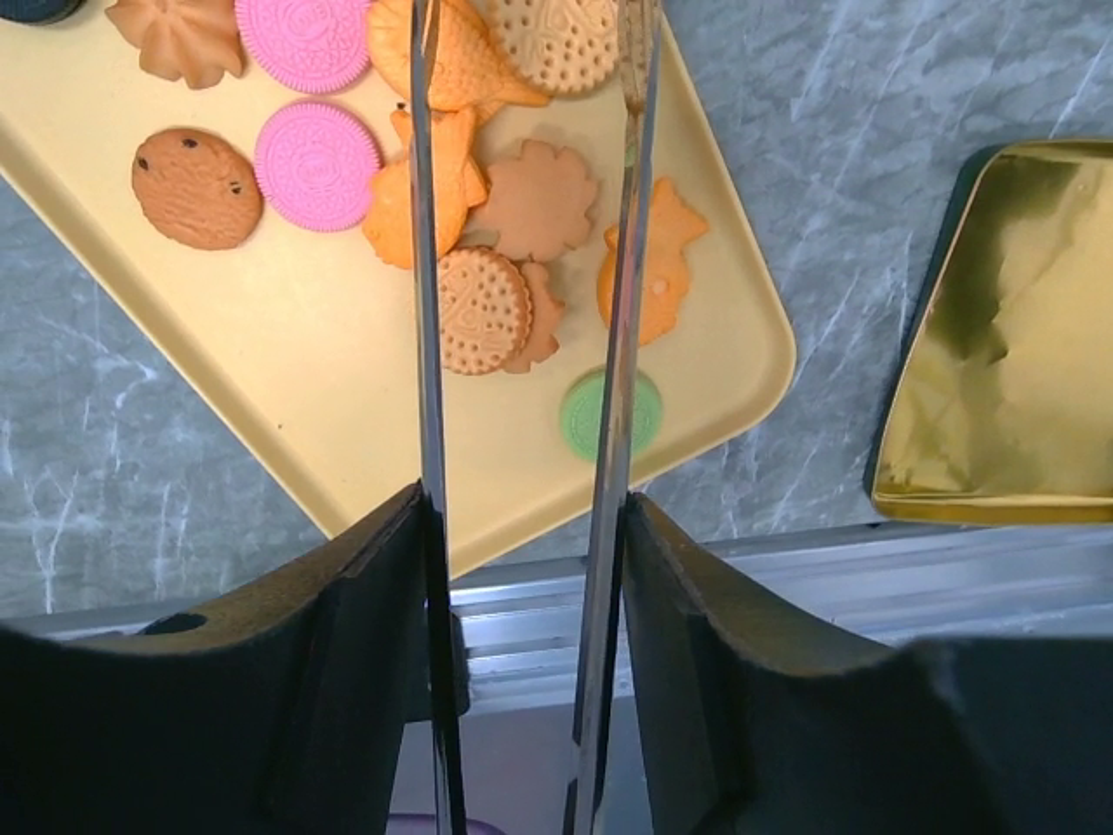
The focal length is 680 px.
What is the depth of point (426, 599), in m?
0.141
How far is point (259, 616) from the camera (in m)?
0.077
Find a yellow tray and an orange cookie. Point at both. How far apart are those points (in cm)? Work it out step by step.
Yellow tray: at (999, 439), depth ≈ 33.2 cm
Orange cookie: at (543, 190), depth ≈ 24.6 cm
Gap in the image plane ≈ 24.1 cm
Depth gap = 33.2 − 24.6 = 8.6 cm
Total distance = √(gap in the image plane² + depth gap²) = √(24.1² + 8.6²) = 25.6 cm
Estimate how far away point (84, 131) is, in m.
0.234
